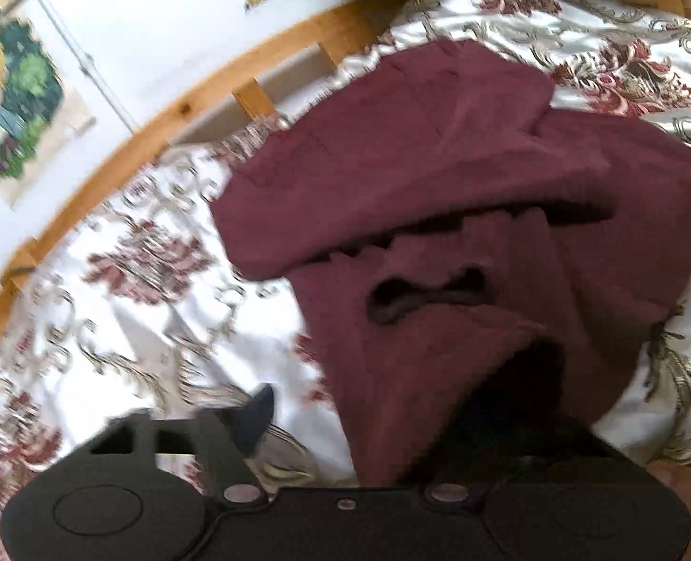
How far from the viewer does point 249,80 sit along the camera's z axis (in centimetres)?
53.8

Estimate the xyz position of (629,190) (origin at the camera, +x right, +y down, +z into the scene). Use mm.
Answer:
(191, -66, 176)

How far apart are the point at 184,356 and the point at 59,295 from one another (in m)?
0.232

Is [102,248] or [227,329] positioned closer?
[227,329]

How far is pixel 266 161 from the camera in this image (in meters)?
0.426

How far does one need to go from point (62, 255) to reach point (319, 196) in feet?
1.191

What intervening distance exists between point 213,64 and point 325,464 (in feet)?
2.231

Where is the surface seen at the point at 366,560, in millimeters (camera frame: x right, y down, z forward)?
(3, 42, 41)

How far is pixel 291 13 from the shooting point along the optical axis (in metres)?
0.556

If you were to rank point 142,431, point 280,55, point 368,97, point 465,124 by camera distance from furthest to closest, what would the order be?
point 280,55
point 368,97
point 465,124
point 142,431

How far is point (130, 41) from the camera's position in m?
0.456

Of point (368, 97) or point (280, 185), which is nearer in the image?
point (280, 185)

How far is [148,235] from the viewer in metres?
0.407

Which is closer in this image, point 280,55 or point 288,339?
point 288,339

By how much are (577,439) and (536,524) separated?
41 millimetres

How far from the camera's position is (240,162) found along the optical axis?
516 millimetres

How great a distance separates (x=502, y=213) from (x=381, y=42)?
0.494 metres

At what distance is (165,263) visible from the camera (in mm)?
372

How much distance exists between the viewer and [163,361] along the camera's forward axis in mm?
247

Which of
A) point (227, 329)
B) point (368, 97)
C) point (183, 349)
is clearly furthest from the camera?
point (368, 97)

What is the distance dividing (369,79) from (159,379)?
18.06 inches

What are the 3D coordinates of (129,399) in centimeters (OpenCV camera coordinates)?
(-17.4, 9.2, 23.3)

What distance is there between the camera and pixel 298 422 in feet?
0.623
